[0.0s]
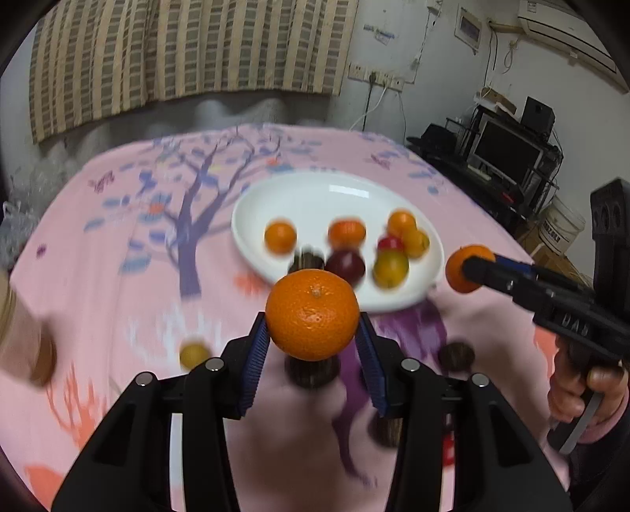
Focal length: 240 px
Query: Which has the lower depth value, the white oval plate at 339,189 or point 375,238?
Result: Point 375,238
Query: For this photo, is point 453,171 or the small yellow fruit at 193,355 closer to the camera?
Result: The small yellow fruit at 193,355
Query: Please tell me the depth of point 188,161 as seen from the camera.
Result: About 397 mm
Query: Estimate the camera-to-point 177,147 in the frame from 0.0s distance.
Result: About 444 mm
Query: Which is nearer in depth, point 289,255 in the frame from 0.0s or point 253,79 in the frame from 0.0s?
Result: Point 289,255 in the frame from 0.0s
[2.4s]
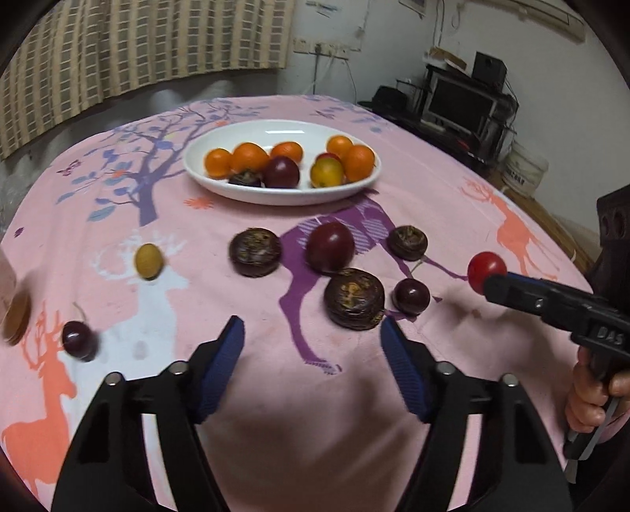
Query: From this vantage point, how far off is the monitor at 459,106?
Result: About 1043 mm
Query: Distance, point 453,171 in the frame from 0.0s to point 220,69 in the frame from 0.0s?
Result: About 1146 mm
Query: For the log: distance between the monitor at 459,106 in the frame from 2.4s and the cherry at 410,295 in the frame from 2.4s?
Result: About 1529 mm
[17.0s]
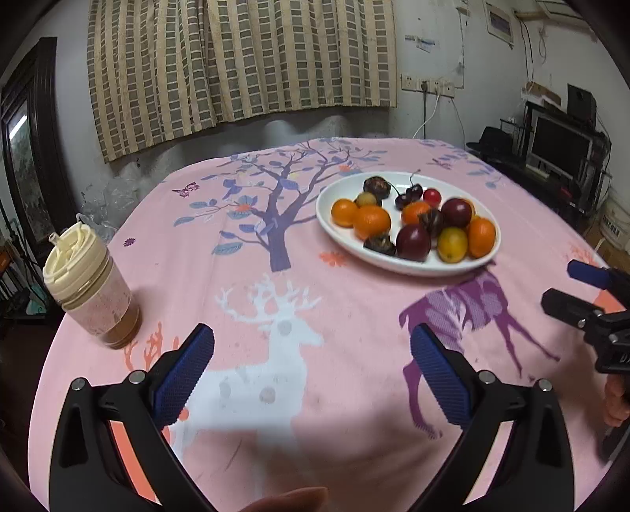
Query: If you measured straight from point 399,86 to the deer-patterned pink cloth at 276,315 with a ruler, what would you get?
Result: About 1223 mm
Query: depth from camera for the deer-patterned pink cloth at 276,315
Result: About 222 mm
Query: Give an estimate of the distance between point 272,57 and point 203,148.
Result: About 524 mm
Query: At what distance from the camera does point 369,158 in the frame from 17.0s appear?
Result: About 547 mm
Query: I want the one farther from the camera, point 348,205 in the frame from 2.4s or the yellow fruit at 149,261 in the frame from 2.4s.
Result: Point 348,205 in the frame from 2.4s
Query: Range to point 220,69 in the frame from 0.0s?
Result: About 674 mm
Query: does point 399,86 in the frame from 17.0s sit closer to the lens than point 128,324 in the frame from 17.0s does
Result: No
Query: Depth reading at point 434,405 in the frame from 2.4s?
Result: About 60 mm
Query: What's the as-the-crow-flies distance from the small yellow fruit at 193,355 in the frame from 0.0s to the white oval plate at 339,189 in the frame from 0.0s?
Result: About 308 mm
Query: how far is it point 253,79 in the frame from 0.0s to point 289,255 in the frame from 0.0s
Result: About 870 mm
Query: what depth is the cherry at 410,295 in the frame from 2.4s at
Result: About 161 mm
